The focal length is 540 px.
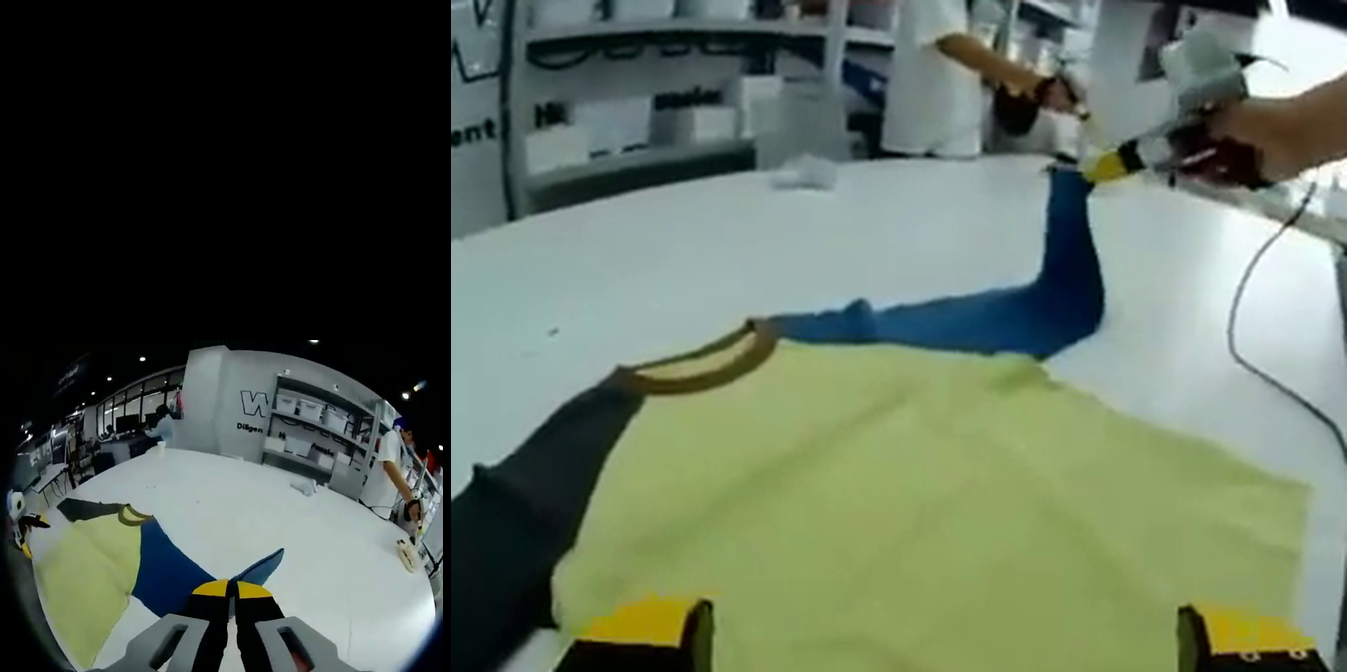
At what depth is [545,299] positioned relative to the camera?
48.0 cm

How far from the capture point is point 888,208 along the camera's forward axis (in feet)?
2.88

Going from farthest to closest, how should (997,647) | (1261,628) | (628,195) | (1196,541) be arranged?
(628,195), (1196,541), (997,647), (1261,628)

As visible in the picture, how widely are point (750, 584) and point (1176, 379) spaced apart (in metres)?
0.36

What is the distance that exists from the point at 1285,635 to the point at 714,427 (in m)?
0.30

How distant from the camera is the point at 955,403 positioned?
1.153 ft

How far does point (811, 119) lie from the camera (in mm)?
2245

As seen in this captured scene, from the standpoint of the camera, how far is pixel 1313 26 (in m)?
3.48

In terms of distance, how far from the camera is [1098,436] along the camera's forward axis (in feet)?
1.08

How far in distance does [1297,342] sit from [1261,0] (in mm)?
5722

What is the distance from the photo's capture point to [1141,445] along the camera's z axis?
0.32 meters

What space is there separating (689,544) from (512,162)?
252.2cm

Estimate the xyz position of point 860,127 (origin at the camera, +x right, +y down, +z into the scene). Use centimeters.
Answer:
(-21.9, -112.6, 275.3)

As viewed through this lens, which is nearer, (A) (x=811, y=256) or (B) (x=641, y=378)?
(B) (x=641, y=378)

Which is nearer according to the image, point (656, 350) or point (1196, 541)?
point (1196, 541)

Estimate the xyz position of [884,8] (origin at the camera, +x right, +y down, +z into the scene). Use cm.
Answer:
(-12.6, -189.6, 270.2)

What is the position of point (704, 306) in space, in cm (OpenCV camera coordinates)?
(-18.1, -2.9, 47.6)

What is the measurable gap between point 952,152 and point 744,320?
50.15 inches

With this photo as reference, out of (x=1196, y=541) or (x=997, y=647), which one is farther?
(x=1196, y=541)

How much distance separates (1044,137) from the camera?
239.8 cm

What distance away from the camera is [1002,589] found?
0.22 meters

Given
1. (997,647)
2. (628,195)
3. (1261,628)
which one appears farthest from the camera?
(628,195)

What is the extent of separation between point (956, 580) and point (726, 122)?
2.44 metres
